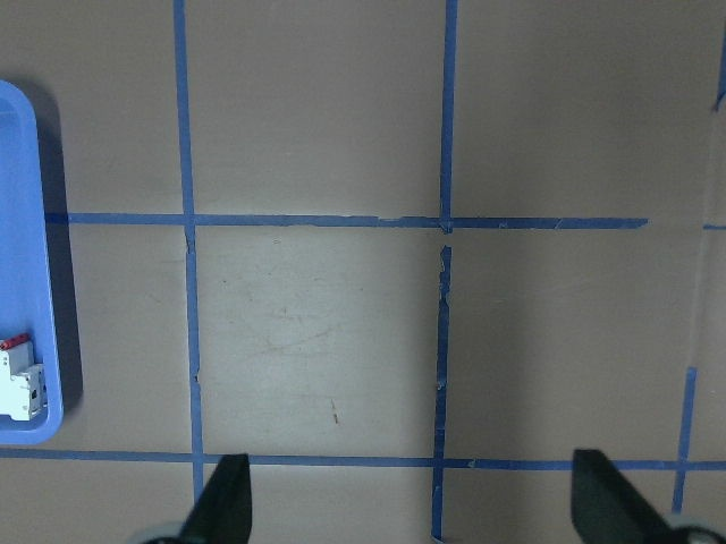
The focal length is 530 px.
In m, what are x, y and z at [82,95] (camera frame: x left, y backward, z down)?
(0.257, -0.475, -0.162)

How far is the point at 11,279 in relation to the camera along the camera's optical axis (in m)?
0.500

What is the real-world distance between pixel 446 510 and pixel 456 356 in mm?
162

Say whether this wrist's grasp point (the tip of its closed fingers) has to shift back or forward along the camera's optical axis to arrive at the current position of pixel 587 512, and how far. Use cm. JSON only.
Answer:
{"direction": "back", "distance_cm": 2.5}

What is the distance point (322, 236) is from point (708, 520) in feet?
1.589

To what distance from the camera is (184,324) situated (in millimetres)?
507

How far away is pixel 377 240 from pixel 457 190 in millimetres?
87

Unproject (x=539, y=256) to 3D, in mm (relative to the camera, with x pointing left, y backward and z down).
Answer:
(-162, -492, -16)

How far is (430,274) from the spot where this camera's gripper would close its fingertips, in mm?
344

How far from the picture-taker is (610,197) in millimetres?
483

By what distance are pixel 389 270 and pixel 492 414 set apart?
176 mm

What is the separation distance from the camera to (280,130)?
1.567ft

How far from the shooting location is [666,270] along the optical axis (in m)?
0.493

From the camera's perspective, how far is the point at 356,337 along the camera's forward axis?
0.507 m

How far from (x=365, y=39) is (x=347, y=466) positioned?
40.6 centimetres

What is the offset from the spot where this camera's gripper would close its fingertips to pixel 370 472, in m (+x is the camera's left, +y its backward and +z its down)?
(0.008, -0.368, 0.141)

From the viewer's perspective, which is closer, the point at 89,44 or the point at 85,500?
the point at 89,44

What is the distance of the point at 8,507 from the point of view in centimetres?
54.0

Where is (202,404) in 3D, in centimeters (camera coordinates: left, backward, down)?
(16.1, -51.9, 12.8)

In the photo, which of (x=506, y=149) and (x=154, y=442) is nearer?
(x=506, y=149)

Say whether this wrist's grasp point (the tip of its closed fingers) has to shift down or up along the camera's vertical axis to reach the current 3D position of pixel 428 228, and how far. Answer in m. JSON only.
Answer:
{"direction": "up", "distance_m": 0.100}

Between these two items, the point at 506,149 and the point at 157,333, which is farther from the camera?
the point at 157,333

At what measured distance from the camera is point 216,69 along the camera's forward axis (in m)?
0.470

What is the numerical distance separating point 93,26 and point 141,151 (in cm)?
11.5

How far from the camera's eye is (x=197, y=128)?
1.570ft
